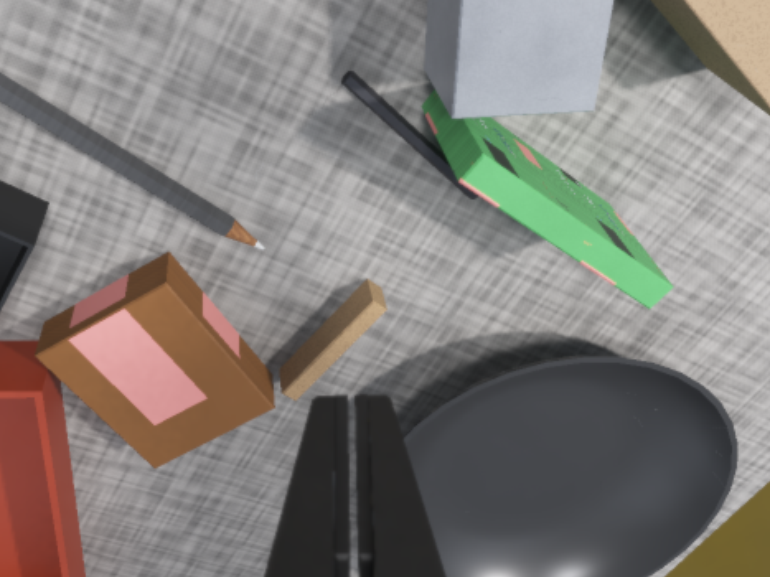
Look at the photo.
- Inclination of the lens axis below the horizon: 54°
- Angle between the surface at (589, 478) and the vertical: 90°
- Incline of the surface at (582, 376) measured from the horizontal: 28°
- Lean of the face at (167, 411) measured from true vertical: 90°
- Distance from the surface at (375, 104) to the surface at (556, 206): 3.1 in
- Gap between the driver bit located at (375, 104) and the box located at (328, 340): 2.2 in
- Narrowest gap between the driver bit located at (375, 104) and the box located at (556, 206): 0.3 in
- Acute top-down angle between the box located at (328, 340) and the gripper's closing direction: 49°
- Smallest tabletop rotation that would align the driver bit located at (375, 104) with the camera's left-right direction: 46°
